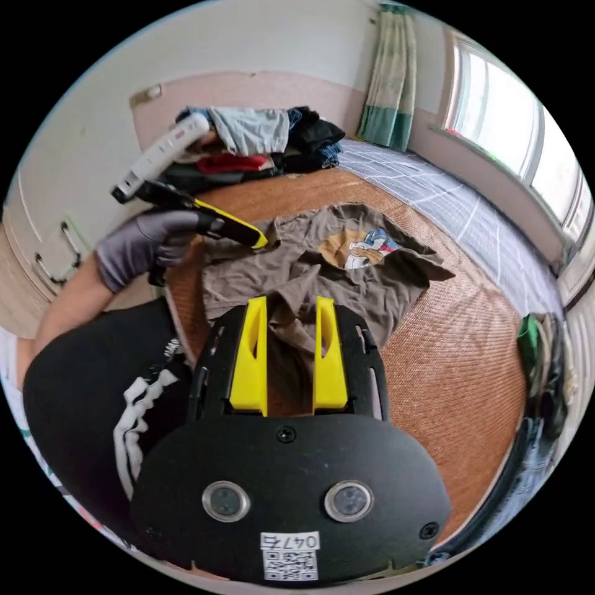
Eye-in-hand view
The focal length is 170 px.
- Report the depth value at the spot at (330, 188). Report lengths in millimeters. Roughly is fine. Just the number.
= 540
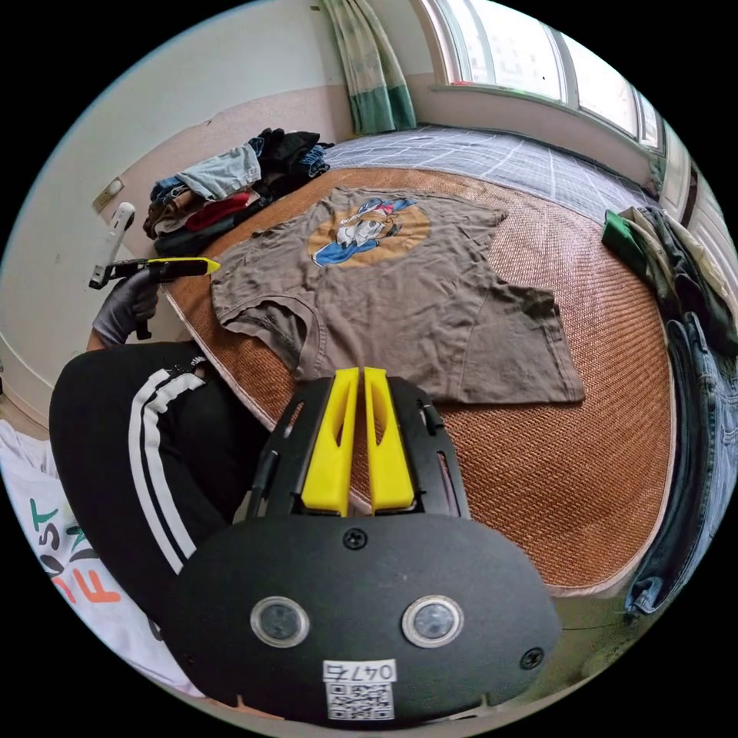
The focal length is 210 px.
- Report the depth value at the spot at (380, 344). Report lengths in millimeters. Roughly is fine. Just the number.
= 247
